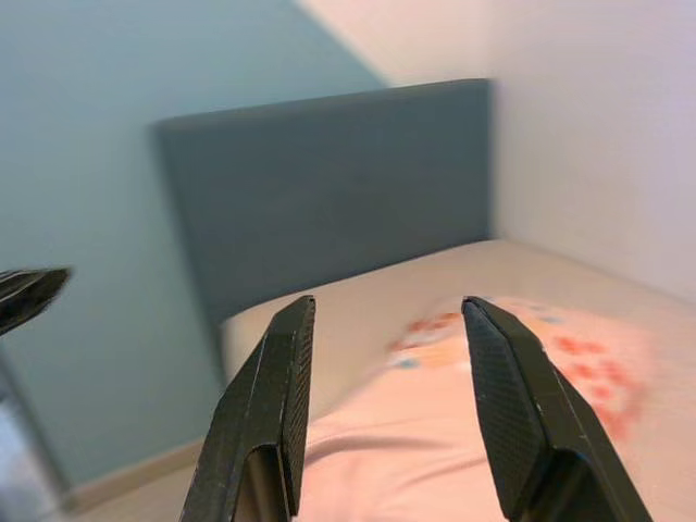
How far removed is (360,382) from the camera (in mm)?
548

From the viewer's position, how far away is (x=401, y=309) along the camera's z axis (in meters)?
0.899

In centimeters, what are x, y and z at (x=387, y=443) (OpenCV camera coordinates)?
(3.5, 18.2, 43.1)

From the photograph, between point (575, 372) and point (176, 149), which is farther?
point (176, 149)

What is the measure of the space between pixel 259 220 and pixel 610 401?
2.323ft

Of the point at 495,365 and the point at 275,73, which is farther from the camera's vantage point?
the point at 275,73

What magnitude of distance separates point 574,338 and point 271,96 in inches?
29.31

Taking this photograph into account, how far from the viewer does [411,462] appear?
41.3cm

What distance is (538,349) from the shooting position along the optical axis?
0.084 meters

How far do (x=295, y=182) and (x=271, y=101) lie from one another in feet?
0.590

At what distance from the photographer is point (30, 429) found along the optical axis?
94.1 cm

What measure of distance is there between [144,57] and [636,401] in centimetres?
98.5

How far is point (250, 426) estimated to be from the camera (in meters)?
0.069

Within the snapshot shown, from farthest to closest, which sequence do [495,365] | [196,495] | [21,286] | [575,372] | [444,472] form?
[575,372]
[444,472]
[21,286]
[495,365]
[196,495]

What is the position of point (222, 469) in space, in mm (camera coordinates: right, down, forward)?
(-19, 31, 63)

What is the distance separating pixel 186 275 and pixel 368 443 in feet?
2.295

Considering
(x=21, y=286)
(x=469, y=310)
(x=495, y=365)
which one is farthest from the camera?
(x=21, y=286)

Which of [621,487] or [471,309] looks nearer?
[621,487]

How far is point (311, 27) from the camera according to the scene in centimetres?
93.5

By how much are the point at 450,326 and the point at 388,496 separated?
29.5 centimetres

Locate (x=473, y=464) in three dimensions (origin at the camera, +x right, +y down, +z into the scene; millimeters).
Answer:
(111, 190, 403)

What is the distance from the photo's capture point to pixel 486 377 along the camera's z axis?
0.317ft

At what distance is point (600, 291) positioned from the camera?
2.985ft
